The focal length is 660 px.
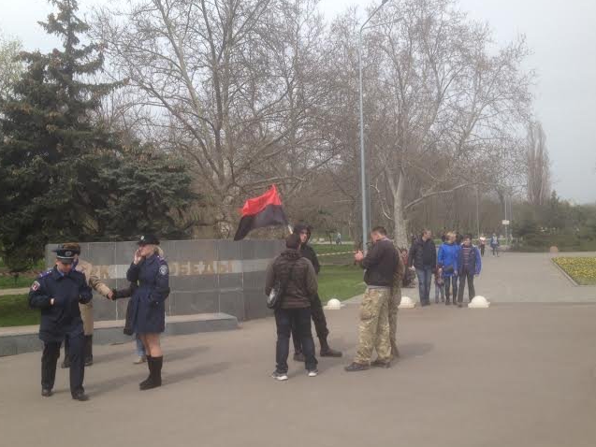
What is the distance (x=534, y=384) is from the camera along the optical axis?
7.03 metres

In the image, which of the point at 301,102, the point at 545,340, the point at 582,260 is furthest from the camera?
the point at 582,260

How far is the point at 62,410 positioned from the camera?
654cm

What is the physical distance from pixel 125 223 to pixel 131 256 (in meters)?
3.06

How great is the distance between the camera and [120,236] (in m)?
15.0

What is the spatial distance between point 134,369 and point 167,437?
3.26 metres

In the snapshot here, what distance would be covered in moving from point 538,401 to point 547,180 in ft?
224

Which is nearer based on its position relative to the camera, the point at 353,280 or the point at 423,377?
the point at 423,377

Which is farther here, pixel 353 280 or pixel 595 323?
pixel 353 280

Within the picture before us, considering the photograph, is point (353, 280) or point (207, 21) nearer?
point (207, 21)

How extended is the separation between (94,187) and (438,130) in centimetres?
2666

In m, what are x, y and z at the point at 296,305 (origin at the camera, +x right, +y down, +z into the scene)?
(-0.02, 0.97, 7.79)

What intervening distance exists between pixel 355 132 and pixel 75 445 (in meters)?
19.4

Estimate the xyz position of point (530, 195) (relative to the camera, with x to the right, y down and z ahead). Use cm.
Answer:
(2394, -284, 6798)

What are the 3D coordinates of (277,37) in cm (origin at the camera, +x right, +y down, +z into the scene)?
(-68, -613, 2166)

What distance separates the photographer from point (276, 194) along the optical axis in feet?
43.0

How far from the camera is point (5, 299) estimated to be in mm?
20190

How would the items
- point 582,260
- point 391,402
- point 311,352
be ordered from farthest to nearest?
point 582,260, point 311,352, point 391,402

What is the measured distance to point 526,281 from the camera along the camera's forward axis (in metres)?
22.4

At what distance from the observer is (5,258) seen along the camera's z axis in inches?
695

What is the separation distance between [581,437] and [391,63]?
36140 millimetres

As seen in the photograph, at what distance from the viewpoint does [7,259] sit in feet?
56.7

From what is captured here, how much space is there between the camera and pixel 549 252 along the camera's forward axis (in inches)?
2044
